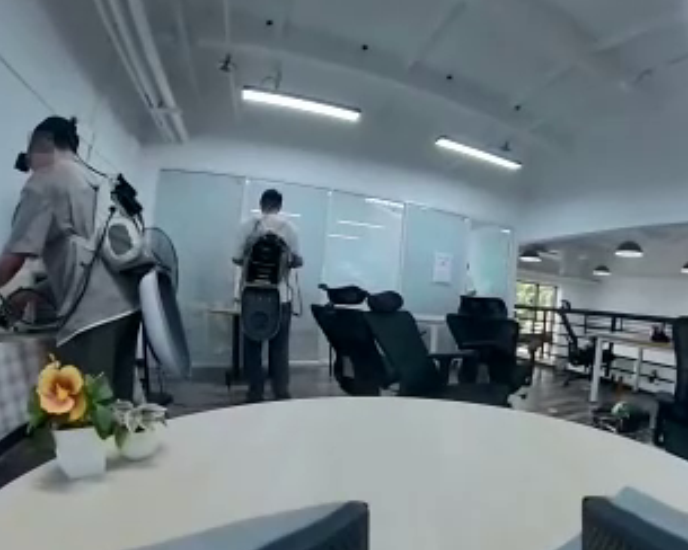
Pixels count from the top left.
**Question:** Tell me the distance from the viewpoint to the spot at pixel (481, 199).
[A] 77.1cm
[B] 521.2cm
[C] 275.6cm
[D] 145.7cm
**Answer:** [B]

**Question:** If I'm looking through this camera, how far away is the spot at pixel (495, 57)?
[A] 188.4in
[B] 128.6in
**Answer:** [B]

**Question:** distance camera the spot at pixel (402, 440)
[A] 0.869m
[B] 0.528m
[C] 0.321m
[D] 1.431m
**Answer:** [B]

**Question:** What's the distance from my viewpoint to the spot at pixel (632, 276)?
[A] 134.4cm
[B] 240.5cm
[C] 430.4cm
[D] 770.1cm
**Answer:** [C]

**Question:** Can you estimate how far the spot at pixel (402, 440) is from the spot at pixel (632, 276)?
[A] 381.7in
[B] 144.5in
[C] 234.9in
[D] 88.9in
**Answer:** [C]

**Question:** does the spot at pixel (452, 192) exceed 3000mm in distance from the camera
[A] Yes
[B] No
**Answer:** [A]

